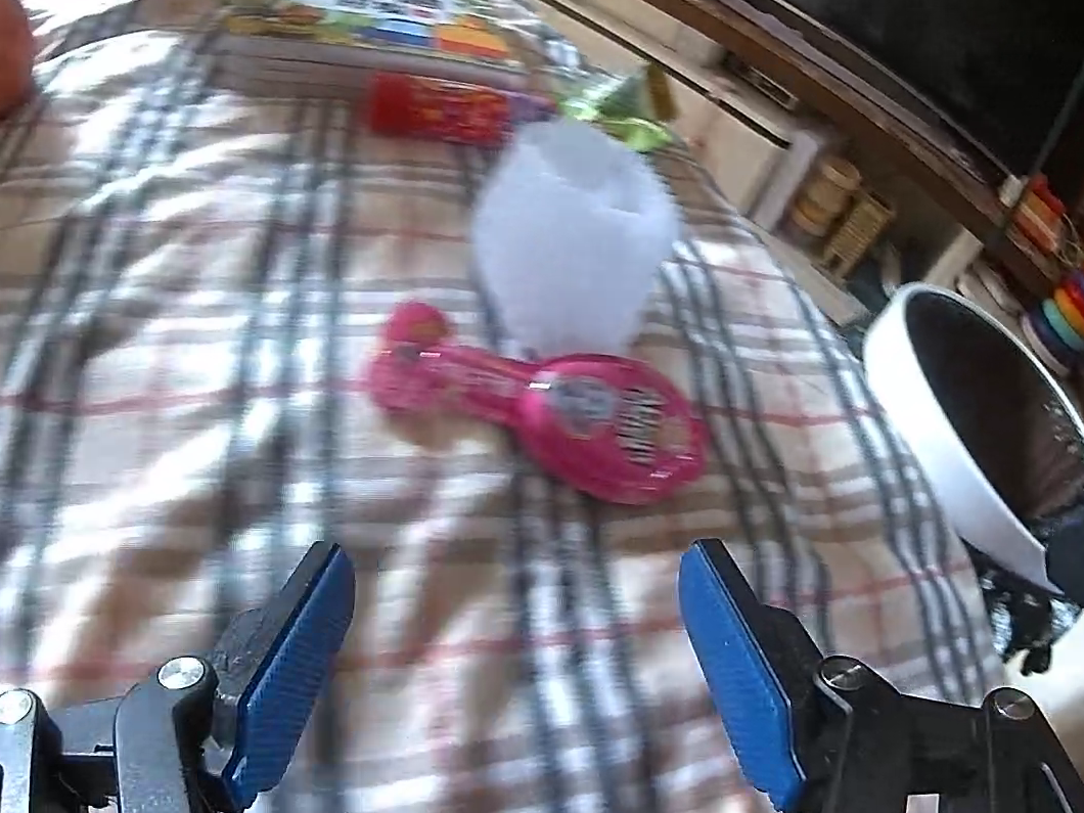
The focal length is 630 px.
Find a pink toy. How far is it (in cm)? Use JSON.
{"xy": [605, 424], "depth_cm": 18.0}
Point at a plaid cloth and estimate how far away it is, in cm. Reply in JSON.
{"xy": [43, 402], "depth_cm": 14.5}
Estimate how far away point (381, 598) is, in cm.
14.6
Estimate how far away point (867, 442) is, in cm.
23.2
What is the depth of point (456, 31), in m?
0.322
